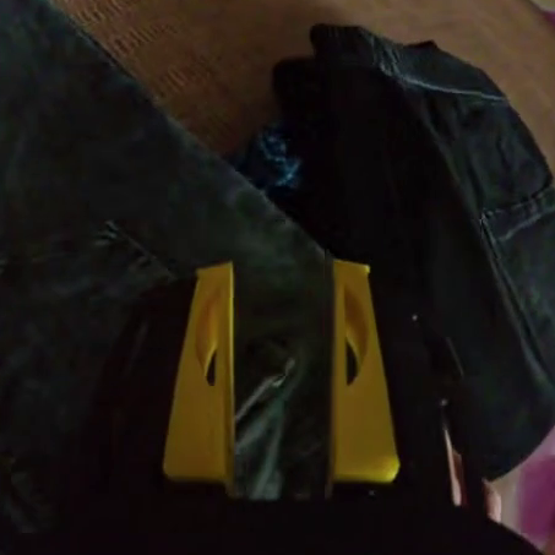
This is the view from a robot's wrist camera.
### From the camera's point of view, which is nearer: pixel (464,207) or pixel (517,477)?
pixel (464,207)

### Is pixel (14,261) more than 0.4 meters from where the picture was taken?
no

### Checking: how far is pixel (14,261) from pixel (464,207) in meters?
0.336

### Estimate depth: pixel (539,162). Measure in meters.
0.330

